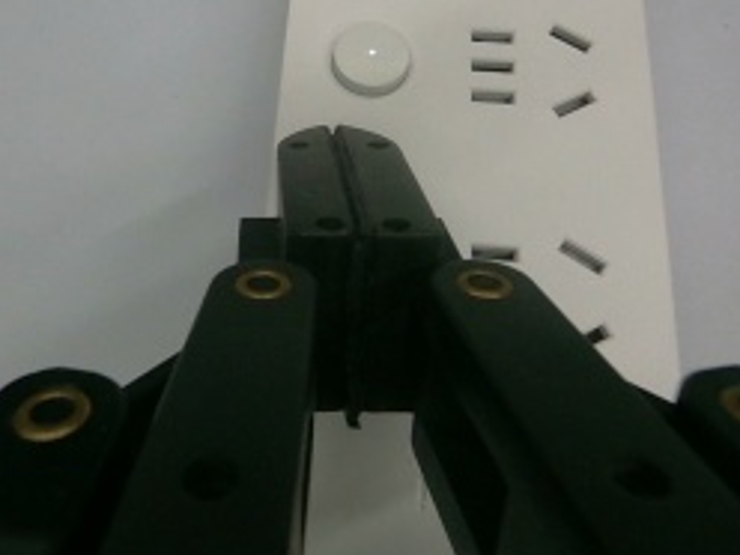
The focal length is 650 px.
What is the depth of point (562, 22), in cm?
12.5
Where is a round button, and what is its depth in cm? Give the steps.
Pixel: (371, 49)
Opposite edges: (332, 59), (410, 59)
Size in pixels = 410 - 332 = 78 px
True size ≈ 1.5 cm
Distance from the camera = focal length · true size / size in pixels = 650 · 1.5 / 78 = 12.5 cm
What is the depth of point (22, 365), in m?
0.140
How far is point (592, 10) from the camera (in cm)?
12.5
